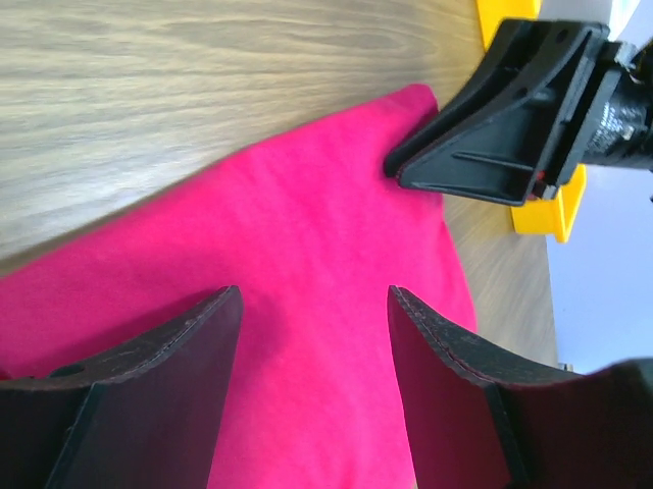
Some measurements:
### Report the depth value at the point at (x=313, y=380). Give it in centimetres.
19.5 centimetres

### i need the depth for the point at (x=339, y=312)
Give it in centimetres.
21.3 centimetres

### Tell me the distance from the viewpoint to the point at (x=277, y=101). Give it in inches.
7.9 inches

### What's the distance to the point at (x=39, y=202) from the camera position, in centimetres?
12.2 centimetres

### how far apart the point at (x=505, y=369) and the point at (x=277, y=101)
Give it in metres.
0.171 metres

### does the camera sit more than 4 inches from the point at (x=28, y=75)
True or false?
True

